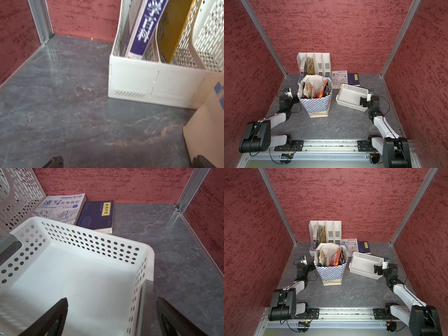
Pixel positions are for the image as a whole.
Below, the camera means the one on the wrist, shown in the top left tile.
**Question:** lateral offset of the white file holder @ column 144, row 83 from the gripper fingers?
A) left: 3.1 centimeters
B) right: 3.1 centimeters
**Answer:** B)

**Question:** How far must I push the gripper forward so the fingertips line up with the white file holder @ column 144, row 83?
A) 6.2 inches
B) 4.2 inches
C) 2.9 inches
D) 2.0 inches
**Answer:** A)

